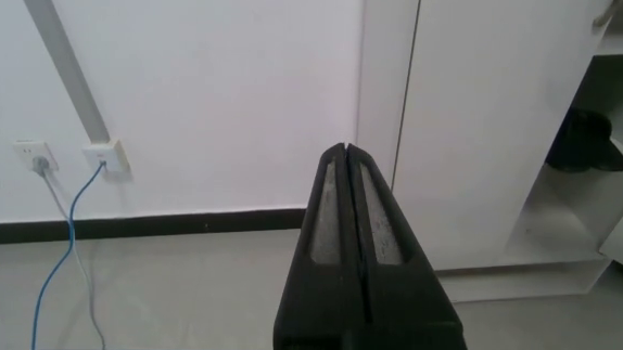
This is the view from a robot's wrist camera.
**Please tell me the depth of point (416, 137) as seen from the camera.**
Point (416, 137) sits about 44.4 cm away.

**How far is point (93, 51) from point (101, 248)?**
It comes to 44.4 cm.

**Depth-wise, point (77, 120) or point (462, 65): which comes first?**
It looks like point (462, 65) is nearer.

